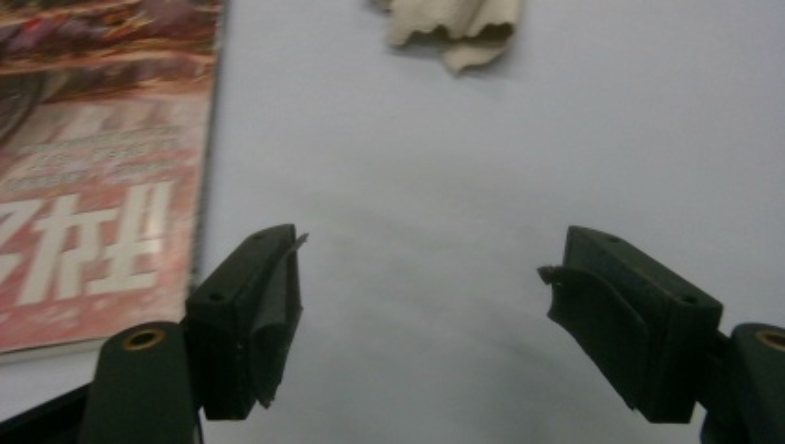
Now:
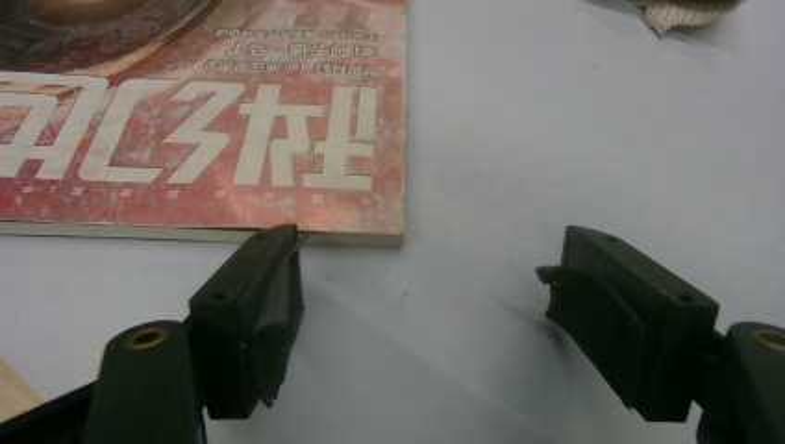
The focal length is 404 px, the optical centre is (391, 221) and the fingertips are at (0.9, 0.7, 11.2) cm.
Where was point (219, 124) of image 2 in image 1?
[12, 245]
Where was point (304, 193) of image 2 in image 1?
[87, 301]
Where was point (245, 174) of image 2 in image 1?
[30, 293]
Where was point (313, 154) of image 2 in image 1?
[102, 260]
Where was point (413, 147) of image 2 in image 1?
[210, 231]
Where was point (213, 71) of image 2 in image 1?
[13, 190]
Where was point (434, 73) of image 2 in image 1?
[238, 152]
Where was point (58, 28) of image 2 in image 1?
out of view
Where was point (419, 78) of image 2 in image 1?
[224, 160]
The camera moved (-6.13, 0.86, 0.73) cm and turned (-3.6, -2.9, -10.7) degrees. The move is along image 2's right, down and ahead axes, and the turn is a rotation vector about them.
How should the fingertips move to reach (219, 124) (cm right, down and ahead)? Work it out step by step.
Same point in image 1: (12, 245)
Lens distortion: small
Without the rotation = (12, 245) rotated by (3.6, 2.9, 10.7) degrees = (52, 153)
Shift in x = 52 - 219 = -167 px
Pixels from centre = 52 - 391 = -339 px
Depth = (focal length * move right - pixels from centre * move ahead) / shift = (404 * (-6.13) - (-339) * 0.73) / (-167) = (-2476.52 - (-247.47)) / (-167) = -2229.05 / (-167) = 13.3 cm
Right of the camera = (x - centre x) * depth / focal length = (219 - 391) * 13.3 / 404 = -5.7 cm
Down from the camera = (y - centre y) * depth / focal length = (124 - 221) * 13.3 / 404 = -3.2 cm
From the fingertips = (right, down, depth) - fingertips = (-5.7, -3.2, 13.3) - (0.9, 0.7, 11.2) = (-6.6, -3.9, 2.1) cm
Between the fingers? no
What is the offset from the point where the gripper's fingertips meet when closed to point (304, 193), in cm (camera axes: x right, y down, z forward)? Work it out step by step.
Same point in image 1: (87, 301)
Lens distortion: small
Without the rotation = (87, 301) rotated by (3.6, 2.9, 10.7) degrees = (113, 219)
Shift in x = 113 - 304 = -191 px
Pixels from centre = 113 - 391 = -278 px
Depth = (focal length * move right - pixels from centre * move ahead) / shift = (404 * (-6.13) - (-278) * 0.73) / (-191) = (-2476.52 - (-202.94)) / (-191) = -2273.58 / (-191) = 11.9 cm
Right of the camera = (x - centre x) * depth / focal length = (304 - 391) * 11.9 / 404 = -2.6 cm
Down from the camera = (y - centre y) * depth / focal length = (193 - 221) * 11.9 / 404 = -0.8 cm
From the fingertips = (right, down, depth) - fingertips = (-2.6, -0.8, 11.9) - (0.9, 0.7, 11.2) = (-3.5, -1.5, 0.7) cm
Between the fingers? maybe
